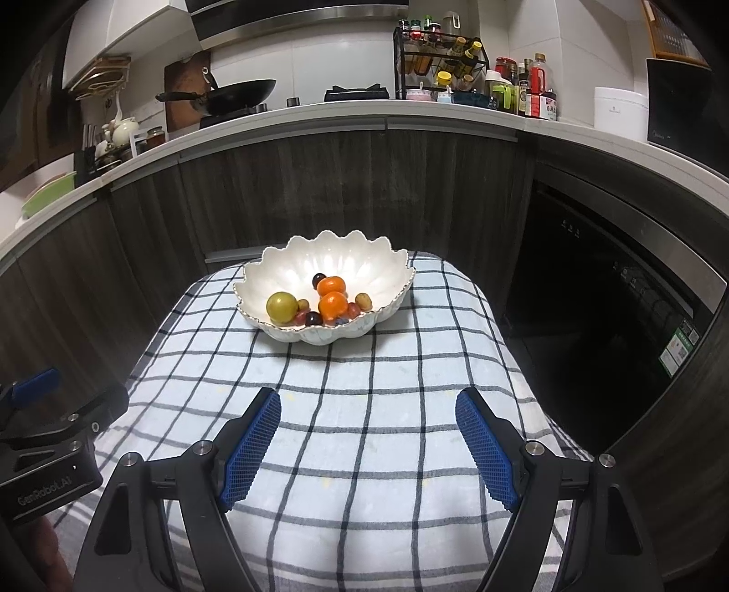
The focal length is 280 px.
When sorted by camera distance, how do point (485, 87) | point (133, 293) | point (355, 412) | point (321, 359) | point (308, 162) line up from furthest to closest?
point (133, 293)
point (485, 87)
point (308, 162)
point (321, 359)
point (355, 412)

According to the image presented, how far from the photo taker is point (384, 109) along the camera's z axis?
531 mm

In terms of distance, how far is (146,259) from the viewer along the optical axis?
2.551 ft

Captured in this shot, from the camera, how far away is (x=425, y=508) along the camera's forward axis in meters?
0.21

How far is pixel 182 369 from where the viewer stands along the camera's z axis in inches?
13.94

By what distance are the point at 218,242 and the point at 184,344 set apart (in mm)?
488

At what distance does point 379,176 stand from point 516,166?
38.7 centimetres

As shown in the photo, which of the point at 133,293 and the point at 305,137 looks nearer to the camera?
the point at 305,137

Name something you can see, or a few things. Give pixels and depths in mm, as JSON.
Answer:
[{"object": "green fruit", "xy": [281, 306], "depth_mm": 396}, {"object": "oranges", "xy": [333, 304], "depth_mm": 404}]

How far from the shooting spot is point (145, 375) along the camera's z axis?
33.7cm

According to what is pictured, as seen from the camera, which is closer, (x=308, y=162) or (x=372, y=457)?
(x=372, y=457)

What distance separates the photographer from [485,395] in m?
0.30

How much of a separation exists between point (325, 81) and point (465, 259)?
0.95 metres

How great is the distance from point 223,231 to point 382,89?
26.07 inches

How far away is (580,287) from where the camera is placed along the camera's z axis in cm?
47.6

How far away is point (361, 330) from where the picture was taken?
0.36 meters

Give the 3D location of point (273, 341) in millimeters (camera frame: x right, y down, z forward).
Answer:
(-141, 41, 400)

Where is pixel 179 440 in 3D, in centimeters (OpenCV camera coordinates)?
(-23.1, 15.5, 26.2)
